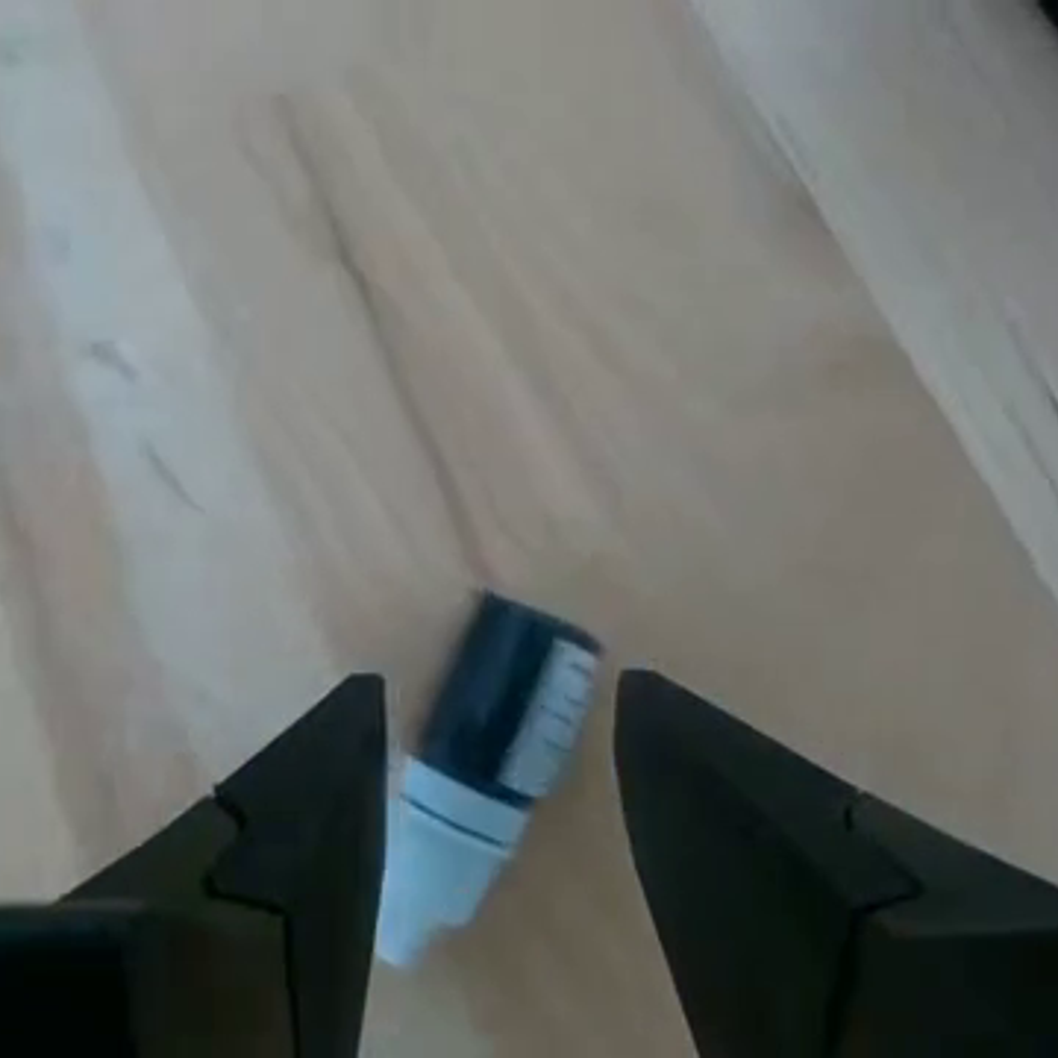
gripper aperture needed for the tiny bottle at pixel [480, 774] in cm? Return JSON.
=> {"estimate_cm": 1.7}
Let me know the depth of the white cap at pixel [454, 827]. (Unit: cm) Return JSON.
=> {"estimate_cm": 11.7}
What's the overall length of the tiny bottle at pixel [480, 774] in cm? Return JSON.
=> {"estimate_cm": 5.1}
